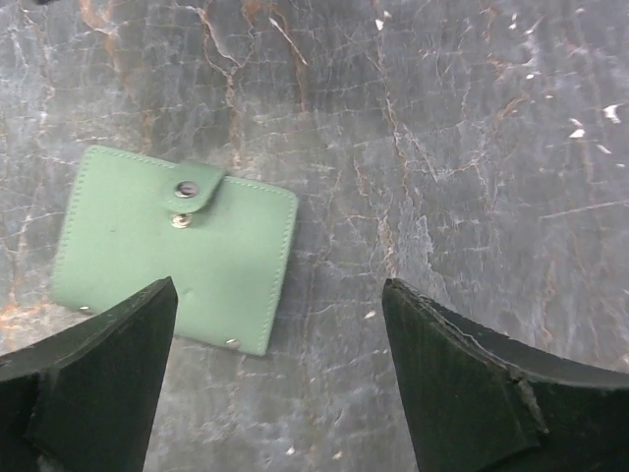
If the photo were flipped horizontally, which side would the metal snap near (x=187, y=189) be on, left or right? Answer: Right.
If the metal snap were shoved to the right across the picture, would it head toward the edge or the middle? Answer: The middle.
